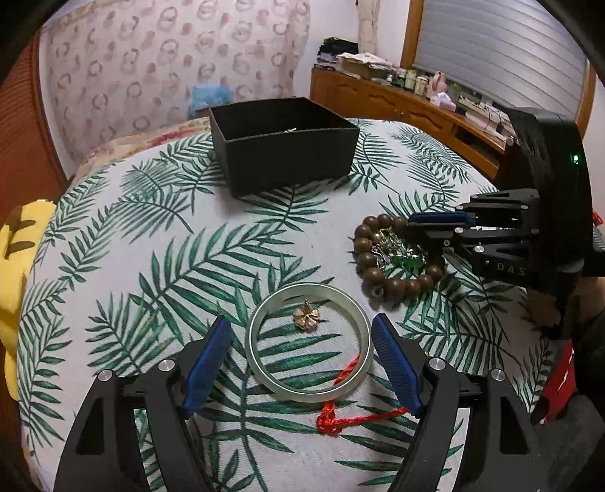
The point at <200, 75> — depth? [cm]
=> Its depth is about 134.3 centimetres.
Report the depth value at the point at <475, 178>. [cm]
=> Around 29.7 centimetres.
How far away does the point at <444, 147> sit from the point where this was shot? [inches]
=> Depth: 14.2 inches.
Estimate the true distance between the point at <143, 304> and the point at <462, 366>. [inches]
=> About 8.5 inches.
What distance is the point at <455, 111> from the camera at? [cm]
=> I'd estimate 106.7 centimetres.
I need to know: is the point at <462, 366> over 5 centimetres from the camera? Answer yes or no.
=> yes
